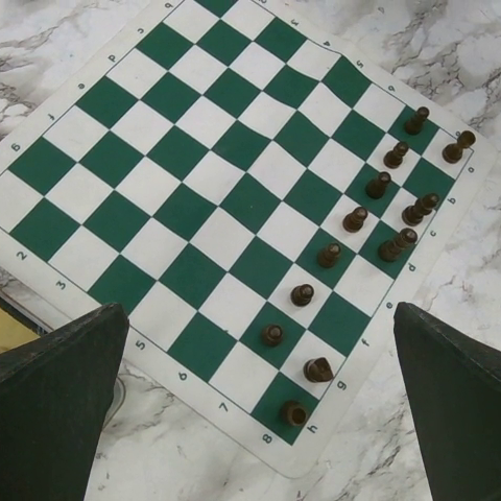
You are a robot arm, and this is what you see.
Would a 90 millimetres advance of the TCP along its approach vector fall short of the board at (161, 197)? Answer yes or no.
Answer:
Yes
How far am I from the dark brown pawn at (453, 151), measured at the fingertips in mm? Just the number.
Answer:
310
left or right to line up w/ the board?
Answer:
left
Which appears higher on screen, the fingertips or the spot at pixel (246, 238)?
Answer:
The spot at pixel (246, 238)
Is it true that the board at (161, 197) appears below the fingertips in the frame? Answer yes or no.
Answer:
No
